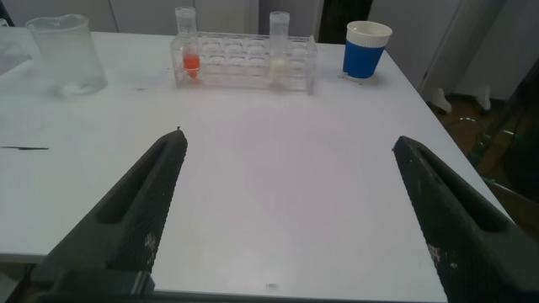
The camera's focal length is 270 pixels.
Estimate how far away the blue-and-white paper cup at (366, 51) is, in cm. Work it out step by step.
True size ≈ 10.2 cm
Endpoints: (364, 78), (370, 22)
Apparent size = sqrt((370 - 364)^2 + (78 - 22)^2) = 56 px
Depth = focal length * true size / apparent size = 270 * 10.2 / 56 = 49.2 cm
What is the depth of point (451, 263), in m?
0.083
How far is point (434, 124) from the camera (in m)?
0.426
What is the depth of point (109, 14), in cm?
129.3
